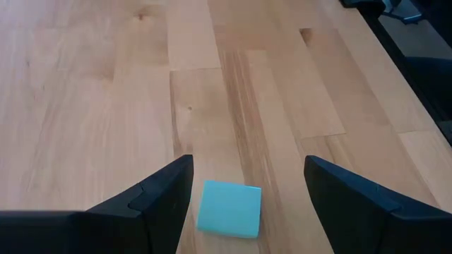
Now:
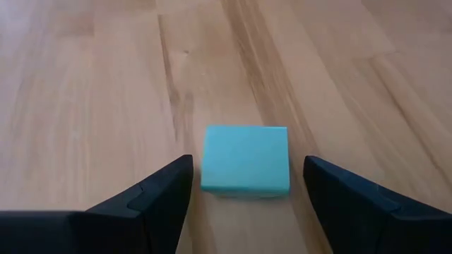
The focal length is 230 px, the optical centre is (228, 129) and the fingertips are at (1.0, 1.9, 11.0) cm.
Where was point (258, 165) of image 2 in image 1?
[238, 216]
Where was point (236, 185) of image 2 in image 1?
[222, 229]
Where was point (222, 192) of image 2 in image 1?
[210, 232]
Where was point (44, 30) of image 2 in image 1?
[69, 68]
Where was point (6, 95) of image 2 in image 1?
[32, 124]
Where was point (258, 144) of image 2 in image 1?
[239, 201]
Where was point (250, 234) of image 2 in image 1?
out of view
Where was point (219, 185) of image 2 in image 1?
[209, 227]
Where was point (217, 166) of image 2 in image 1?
[209, 213]
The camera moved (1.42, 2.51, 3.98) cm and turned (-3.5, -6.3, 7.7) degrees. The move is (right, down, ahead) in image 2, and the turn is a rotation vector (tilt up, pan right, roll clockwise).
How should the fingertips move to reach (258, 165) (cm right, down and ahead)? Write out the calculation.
Match in image 1: (238, 216)
Lens distortion: small
Without the rotation = (238, 216) rotated by (3.5, 6.3, -7.7) degrees = (274, 198)
Shift in y = 198 - 165 = 33 px
Pixels from centre = 198 - 129 = 69 px
Depth = (focal length * move down - pixels from centre * move ahead) / shift = (230 * 2.51 - 69 * 3.98) / 33 = (577.3 - 274.62) / 33 = 302.68 / 33 = 9.2 cm
Right of the camera = (x - centre x) * depth / focal length = (258 - 228) * 9.2 / 230 = 1.2 cm
Down from the camera = (y - centre y) * depth / focal length = (165 - 129) * 9.2 / 230 = 1.4 cm
From the fingertips = (right, down, depth) - fingertips = (1.2, 1.4, 9.2) - (1.0, 1.9, 11.0) = (0.2, -0.5, -1.8) cm
Between the fingers? maybe
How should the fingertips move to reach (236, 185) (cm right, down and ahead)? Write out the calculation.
Match in image 1: (222, 229)
Lens distortion: small
Without the rotation = (222, 229) rotated by (3.5, 6.3, -7.7) degrees = (259, 212)
Shift in y = 212 - 185 = 27 px
Pixels from centre = 212 - 129 = 83 px
Depth = (focal length * move down - pixels from centre * move ahead) / shift = (230 * 2.51 - 83 * 3.98) / 27 = (577.3 - 330.34) / 27 = 246.96 / 27 = 9.1 cm
Right of the camera = (x - centre x) * depth / focal length = (236 - 228) * 9.1 / 230 = 0.3 cm
Down from the camera = (y - centre y) * depth / focal length = (185 - 129) * 9.1 / 230 = 2.2 cm
From the fingertips = (right, down, depth) - fingertips = (0.3, 2.2, 9.1) - (1.0, 1.9, 11.0) = (-0.7, 0.3, -1.9) cm
Between the fingers? yes
